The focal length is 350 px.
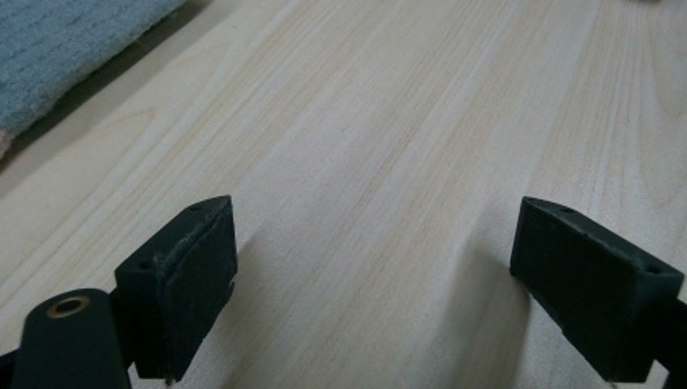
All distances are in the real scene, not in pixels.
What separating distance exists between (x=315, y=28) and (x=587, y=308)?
141 mm

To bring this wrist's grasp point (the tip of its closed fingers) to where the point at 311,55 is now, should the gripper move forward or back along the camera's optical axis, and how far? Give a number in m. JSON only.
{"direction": "forward", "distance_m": 0.032}

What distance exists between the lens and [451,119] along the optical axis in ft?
0.425

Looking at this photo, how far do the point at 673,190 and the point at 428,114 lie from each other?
84 millimetres

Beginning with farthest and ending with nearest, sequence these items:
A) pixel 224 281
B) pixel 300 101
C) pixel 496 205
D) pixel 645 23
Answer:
pixel 645 23 → pixel 300 101 → pixel 496 205 → pixel 224 281

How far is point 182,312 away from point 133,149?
0.265 ft

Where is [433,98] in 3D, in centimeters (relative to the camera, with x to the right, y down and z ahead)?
(3.5, -3.7, 13.4)

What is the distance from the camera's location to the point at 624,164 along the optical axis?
0.396 ft

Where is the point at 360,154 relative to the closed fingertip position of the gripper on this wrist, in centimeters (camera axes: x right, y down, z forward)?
(-0.4, -2.0, 0.9)

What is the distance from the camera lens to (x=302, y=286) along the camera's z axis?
0.329 feet

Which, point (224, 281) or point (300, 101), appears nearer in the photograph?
point (224, 281)

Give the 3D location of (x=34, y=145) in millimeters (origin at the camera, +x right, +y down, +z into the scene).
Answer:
(-108, -17, 123)

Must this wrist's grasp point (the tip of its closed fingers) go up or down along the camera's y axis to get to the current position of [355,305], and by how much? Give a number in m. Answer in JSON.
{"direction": "down", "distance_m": 0.025}

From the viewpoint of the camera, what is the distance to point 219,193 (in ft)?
0.375

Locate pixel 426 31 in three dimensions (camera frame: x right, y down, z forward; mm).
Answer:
(37, -71, 153)

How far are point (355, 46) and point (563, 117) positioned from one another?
8.6 cm

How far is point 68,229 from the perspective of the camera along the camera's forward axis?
0.108 metres

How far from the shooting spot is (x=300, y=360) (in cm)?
9.1

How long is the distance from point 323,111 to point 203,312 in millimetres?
83

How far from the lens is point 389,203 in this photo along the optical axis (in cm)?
11.3

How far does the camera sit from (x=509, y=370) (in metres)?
0.091

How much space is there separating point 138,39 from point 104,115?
42mm

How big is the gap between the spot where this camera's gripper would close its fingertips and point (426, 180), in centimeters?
2.1

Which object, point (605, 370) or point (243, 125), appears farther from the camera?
point (243, 125)

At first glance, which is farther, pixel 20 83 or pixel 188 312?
pixel 20 83

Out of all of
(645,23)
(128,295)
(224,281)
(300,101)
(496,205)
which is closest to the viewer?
(128,295)

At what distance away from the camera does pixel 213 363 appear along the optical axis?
0.298 ft
